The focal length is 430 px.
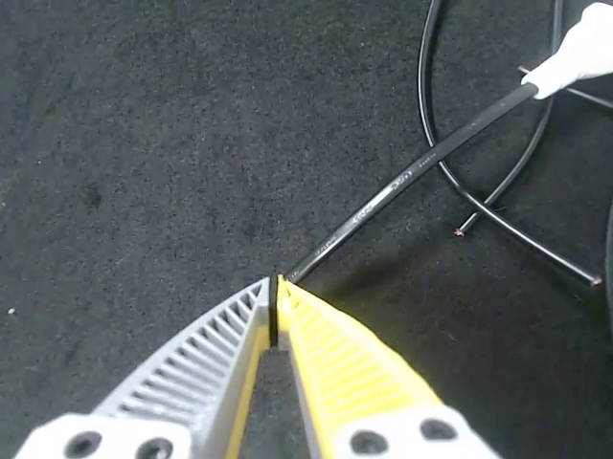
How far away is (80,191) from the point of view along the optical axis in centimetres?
17.9

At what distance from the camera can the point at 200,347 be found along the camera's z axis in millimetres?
98

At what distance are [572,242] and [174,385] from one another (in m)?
0.123

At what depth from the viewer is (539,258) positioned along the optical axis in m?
0.136

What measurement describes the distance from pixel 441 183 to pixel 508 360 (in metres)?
0.059

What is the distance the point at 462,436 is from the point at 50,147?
18.8 cm

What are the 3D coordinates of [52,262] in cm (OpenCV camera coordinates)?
(-9.7, 1.5, 17.4)

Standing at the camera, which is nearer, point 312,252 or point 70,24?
point 312,252

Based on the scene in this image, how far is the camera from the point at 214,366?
9.2 cm

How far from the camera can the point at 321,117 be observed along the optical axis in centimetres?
16.2

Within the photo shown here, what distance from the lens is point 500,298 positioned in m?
0.136

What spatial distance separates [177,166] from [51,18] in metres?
0.106

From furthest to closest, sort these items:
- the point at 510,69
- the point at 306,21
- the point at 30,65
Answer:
the point at 30,65 > the point at 306,21 > the point at 510,69

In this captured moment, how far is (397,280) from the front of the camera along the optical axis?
0.143 metres

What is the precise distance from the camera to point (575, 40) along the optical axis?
12.4 centimetres

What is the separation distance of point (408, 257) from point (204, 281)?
0.072 meters

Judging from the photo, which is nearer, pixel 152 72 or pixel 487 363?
pixel 487 363

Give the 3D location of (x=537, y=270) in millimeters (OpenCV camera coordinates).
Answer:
(75, 14, 135)

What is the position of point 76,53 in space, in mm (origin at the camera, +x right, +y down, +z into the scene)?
(-98, -77, 196)

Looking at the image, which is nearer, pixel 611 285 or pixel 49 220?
pixel 611 285

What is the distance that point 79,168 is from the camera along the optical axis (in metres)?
0.181

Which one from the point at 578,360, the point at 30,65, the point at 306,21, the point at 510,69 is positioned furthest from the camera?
the point at 30,65
